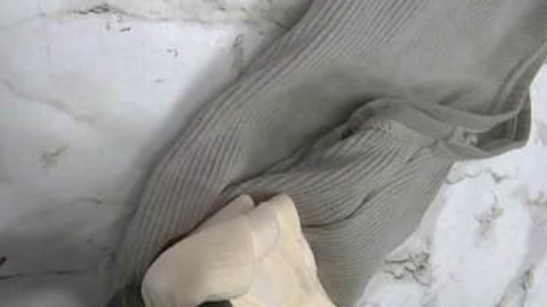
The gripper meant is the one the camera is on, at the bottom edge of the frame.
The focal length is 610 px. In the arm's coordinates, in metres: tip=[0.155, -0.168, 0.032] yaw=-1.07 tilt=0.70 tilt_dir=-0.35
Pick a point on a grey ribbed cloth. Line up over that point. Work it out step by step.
Grey ribbed cloth: pixel (404, 72)
Where the gripper would land: (143, 278)
Error right in the picture ≈ 0.084 m
Error up in the picture ≈ 0.047 m
Picture right, in the arm's axes = (cos(yaw), sin(yaw)) = (cos(-1.07), sin(-1.07)) = (0.480, -0.877)
Picture up, in the arm's axes = (-sin(yaw), cos(yaw)) = (0.877, 0.480)
Move = error right × picture right + error up × picture up = 0.084 × (0.480, -0.877) + 0.047 × (0.877, 0.480) = (0.082, -0.051) m
Target = tip + move = (0.155, -0.168) + (0.082, -0.051) = (0.237, -0.219) m
Length of the move = √(0.082² + (-0.051)²) = 0.097 m
Already lined up (within 0.02 m)? 0.097 ≥ 0.02, so no
